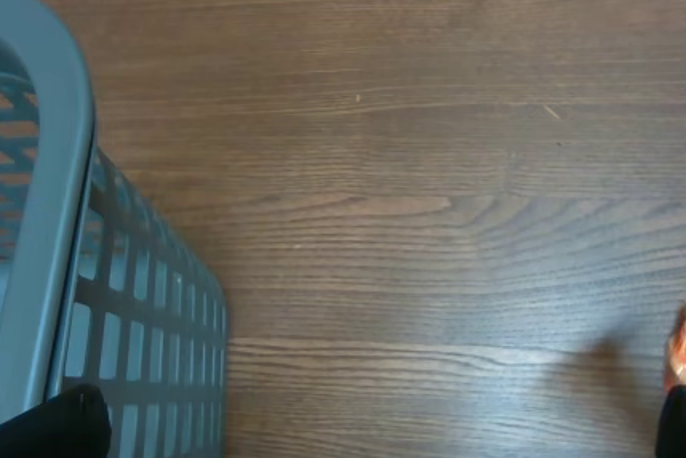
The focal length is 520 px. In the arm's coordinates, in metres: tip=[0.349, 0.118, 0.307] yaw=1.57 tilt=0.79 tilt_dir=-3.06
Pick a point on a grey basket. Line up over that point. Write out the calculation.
Grey basket: at (40, 292)
Where the gripper would land: (407, 412)
Gap right in the picture ≈ -0.099 m
Gap up in the picture ≈ 0.032 m
Picture right, in the arm's axes = (cos(yaw), sin(yaw)) = (cos(1.57), sin(1.57)) = (0.001, 1.000)
Picture up, in the arm's axes = (-sin(yaw), cos(yaw)) = (-1.000, 0.001)
Move = gap right × picture right + gap up × picture up = -0.099 × (0.001, 1.000) + 0.032 × (-1.000, 0.001) = (-0.032, -0.099) m
New position = tip + move = (0.349, 0.118) + (-0.032, -0.099) = (0.317, 0.019) m
Distance to move = √((-0.032)² + (-0.099)²) = 0.104 m
Lined up before the move (within 0.02 m)? 0.104 ≥ 0.02, so no
